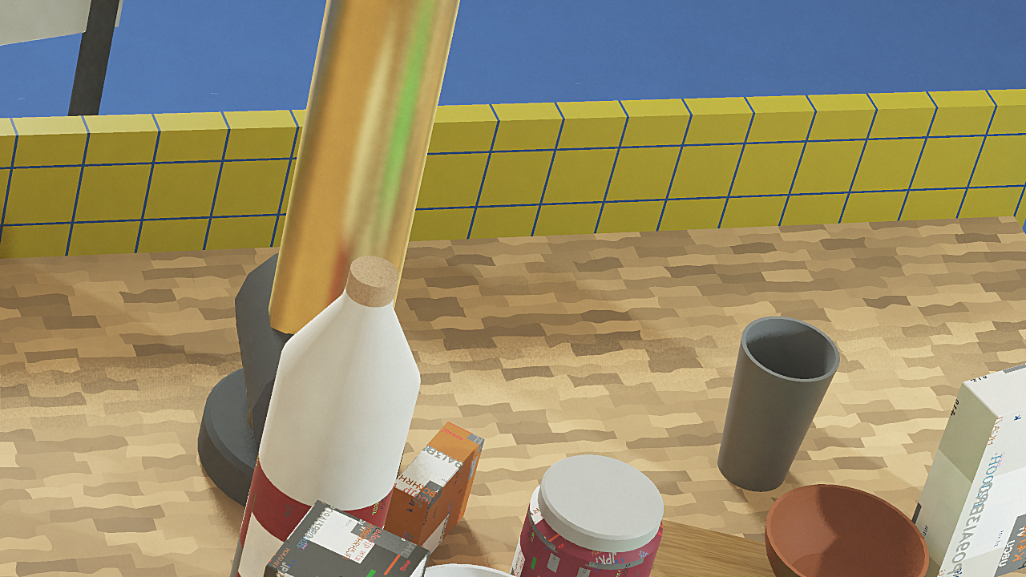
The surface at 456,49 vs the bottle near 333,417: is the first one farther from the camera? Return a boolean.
true
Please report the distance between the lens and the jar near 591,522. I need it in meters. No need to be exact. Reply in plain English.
The distance from the camera to the jar near 591,522 comes out to 2.6 m.
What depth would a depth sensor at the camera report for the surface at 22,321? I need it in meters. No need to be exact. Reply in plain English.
The distance from the camera to the surface at 22,321 comes out to 2.8 m.
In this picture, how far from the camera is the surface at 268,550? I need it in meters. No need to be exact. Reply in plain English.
The surface at 268,550 is at a depth of 2.5 m.
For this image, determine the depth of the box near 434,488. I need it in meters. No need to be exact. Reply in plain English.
Along the camera's viewing axis, the box near 434,488 is 2.7 m out.
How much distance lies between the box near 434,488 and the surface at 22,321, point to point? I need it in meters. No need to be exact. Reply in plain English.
The direct distance between the box near 434,488 and the surface at 22,321 works out to 0.3 m.
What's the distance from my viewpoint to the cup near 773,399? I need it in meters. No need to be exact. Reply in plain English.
The cup near 773,399 is at a depth of 2.8 m.
